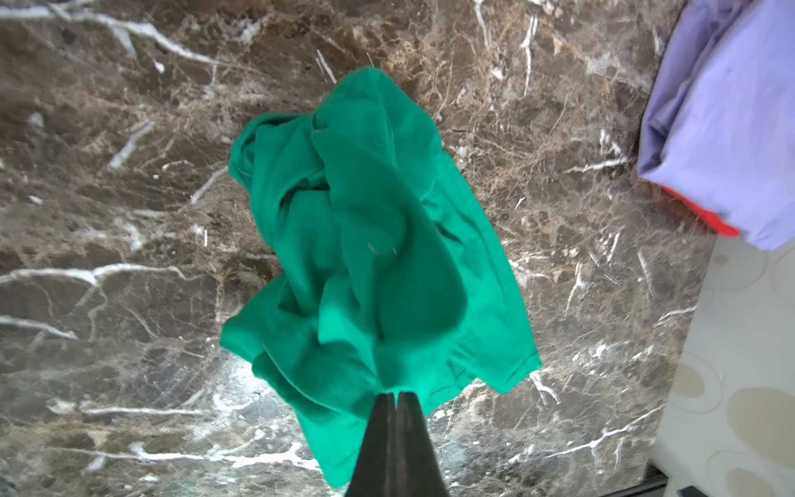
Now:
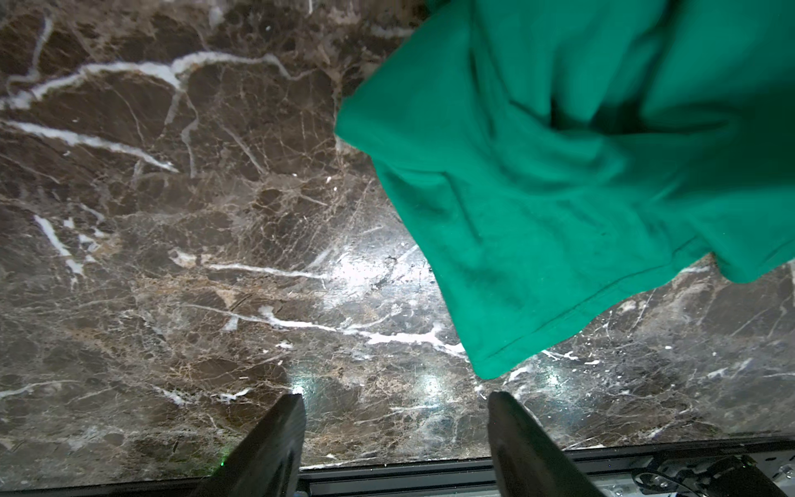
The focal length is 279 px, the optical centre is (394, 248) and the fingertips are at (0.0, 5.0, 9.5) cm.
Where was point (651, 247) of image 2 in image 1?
[439, 375]
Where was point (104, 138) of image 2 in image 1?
[14, 316]
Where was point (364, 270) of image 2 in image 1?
[233, 404]
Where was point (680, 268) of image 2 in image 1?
[464, 386]
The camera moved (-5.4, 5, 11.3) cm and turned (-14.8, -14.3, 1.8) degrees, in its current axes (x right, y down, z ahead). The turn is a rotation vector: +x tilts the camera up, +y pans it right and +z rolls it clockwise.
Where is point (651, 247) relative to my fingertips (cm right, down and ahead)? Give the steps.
Same point in image 1: (439, 375)
Lens distortion: small
Without the rotation = (439, 375) rotated by (14.8, 14.3, -1.8) degrees = (511, 299)
Shift in x = 511 - 651 = -140 px
Pixels from centre = 511 - 394 = 117 px
Depth = (focal length × move right - pixels from centre × move ahead) / shift = (279 × (-5.4) - 117 × 11.3) / (-140) = (-1506.6 - 1322.1) / (-140) = -2828.7 / (-140) = 20.2 cm
Right of the camera = (x - centre x) × depth / focal length = (651 - 394) × 20.2 / 279 = 18.6 cm
Down from the camera = (y - centre y) × depth / focal length = (247 - 248) × 20.2 / 279 = -0.1 cm
From the fingertips = (right, down, depth) - fingertips = (18.6, -0.1, 20.2) - (0.0, 5.0, 9.5) = (18.6, -5.1, 10.7) cm
Between the fingers? no
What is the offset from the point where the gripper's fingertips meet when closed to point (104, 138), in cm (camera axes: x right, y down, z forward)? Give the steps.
Same point in image 1: (14, 316)
Lens distortion: small, but non-square pixels can throw off triangulation
Depth by eye ≈ 15.4 cm
Right of the camera ≈ -16.1 cm
Down from the camera ≈ -5.8 cm
From the fingertips = (right, down, depth) - fingertips = (-16.1, -5.8, 15.4) - (0.0, 5.0, 9.5) = (-16.1, -10.8, 5.9) cm
Between the fingers? no
